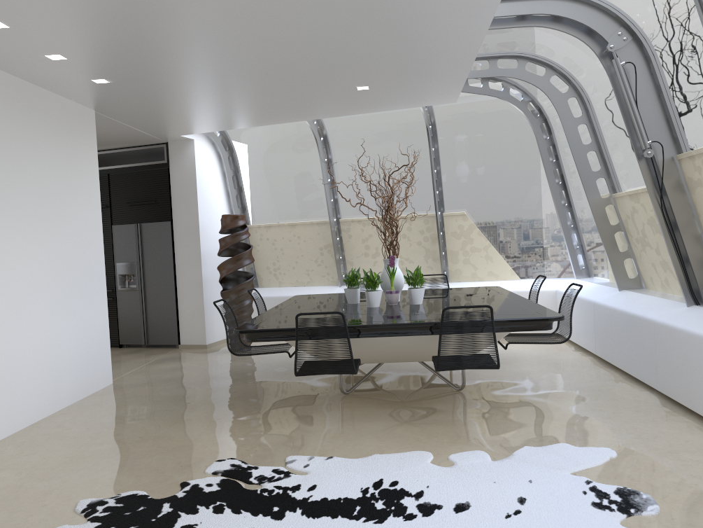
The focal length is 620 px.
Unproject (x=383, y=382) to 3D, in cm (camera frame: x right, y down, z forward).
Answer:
(31, 115, 602)

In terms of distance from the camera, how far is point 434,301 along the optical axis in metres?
6.05

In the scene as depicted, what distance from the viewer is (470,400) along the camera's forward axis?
5.22 m

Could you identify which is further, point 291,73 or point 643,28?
point 291,73

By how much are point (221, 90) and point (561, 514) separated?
4740 mm

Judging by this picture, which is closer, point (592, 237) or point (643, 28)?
point (643, 28)

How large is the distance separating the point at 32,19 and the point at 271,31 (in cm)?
153

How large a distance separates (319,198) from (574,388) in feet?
16.3

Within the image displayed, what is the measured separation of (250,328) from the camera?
472 centimetres

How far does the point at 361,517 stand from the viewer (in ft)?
10.1

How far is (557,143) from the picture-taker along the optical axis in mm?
7880

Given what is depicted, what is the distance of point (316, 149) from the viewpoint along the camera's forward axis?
8991 millimetres

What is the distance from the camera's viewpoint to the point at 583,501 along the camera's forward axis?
3.13m

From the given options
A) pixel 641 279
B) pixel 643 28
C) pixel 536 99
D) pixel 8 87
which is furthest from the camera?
pixel 536 99

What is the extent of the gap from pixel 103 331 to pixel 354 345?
299 cm

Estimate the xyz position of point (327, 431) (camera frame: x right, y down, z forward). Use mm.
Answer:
(-180, 1228, 4564)

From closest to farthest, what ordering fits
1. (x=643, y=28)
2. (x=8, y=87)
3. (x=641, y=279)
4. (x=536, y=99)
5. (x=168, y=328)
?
(x=643, y=28)
(x=8, y=87)
(x=641, y=279)
(x=536, y=99)
(x=168, y=328)

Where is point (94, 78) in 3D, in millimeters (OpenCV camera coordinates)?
(-2218, -1600, 5349)

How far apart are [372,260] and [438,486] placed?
5.97 meters

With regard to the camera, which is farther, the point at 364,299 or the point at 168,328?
the point at 168,328

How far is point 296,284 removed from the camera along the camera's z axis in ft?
32.0

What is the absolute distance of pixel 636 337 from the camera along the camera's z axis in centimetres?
540

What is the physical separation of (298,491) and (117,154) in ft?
24.6
